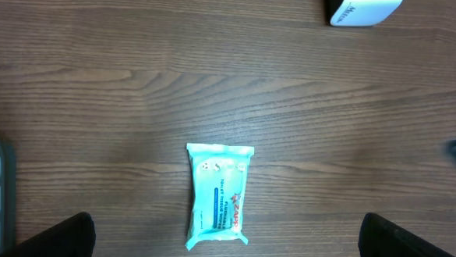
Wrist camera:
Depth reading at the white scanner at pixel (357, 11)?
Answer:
35.5 cm
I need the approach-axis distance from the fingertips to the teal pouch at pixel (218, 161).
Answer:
20.8 cm
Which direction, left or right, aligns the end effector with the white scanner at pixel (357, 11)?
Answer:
right
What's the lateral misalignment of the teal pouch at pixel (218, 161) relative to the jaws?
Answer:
left 0.6 cm
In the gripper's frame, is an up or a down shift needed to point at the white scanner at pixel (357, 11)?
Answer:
up
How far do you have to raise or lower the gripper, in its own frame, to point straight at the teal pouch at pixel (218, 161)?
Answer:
down 9.8 cm
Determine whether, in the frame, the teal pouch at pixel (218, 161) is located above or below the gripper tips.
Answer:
above
